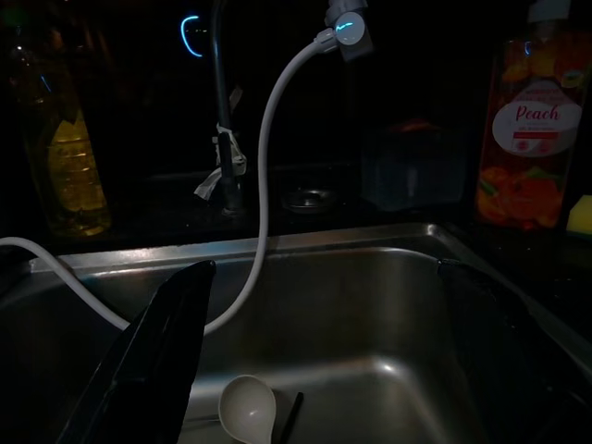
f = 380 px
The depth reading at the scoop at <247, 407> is 18.5 inches.
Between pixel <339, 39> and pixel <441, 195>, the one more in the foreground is pixel <339, 39>.
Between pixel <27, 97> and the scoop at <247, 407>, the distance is 17.5 inches.
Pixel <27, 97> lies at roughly 16.6 inches from the camera.
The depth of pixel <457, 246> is 17.2 inches.
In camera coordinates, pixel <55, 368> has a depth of 16.7 inches.
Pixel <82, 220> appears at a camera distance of 18.7 inches.
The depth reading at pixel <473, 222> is 17.8 inches.
